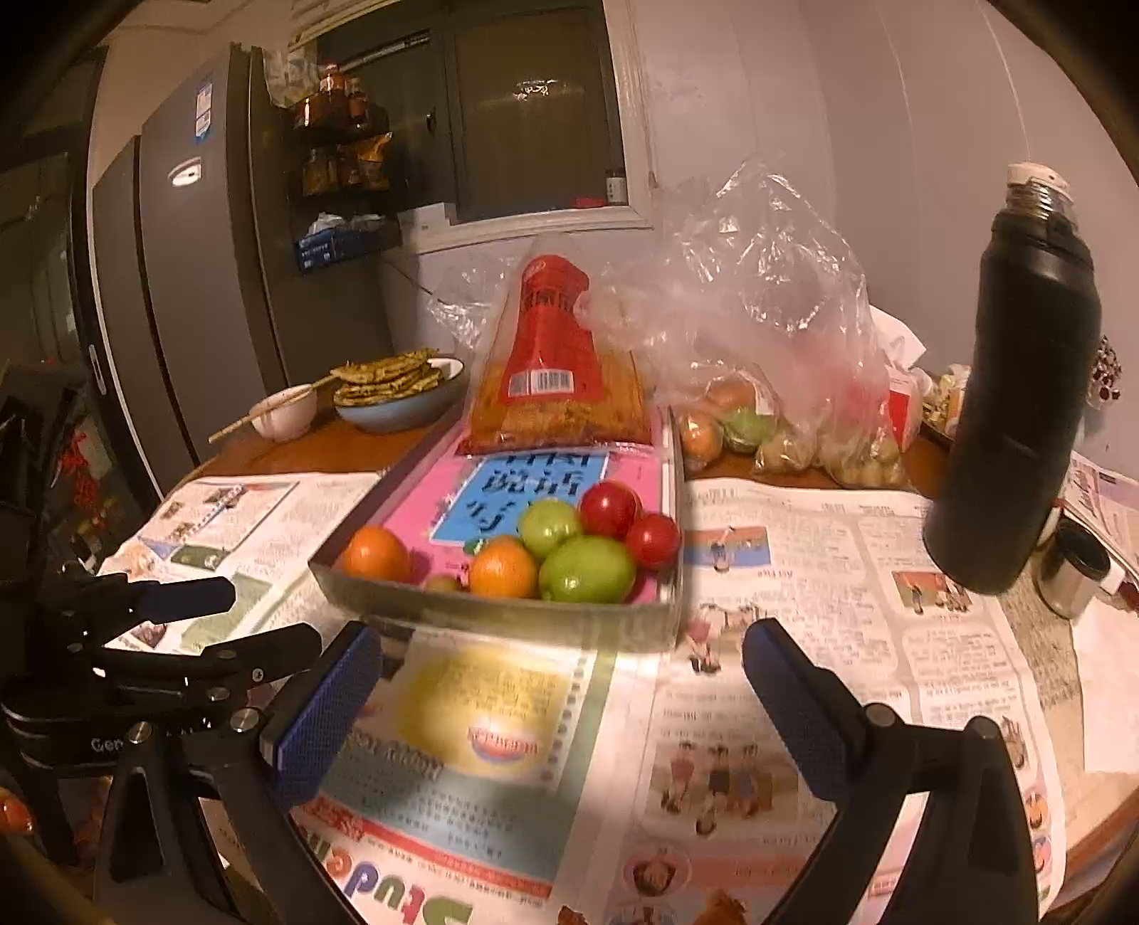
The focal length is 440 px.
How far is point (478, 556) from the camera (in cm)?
23.5
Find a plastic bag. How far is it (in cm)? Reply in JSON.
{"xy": [749, 287], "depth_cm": 29.8}
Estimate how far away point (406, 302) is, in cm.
133.9
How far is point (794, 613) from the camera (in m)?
0.226
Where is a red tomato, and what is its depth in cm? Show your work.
Position in the image: (654, 534)
Edges: (630, 552), (678, 528)
Apparent size = √((678 − 630)² + (552 − 528)²) = 54 px
Physical size ≈ 2.8 cm
Depth = focal length × physical size ÷ apparent size = 440 × 2.8 ÷ 54 = 22.8 cm
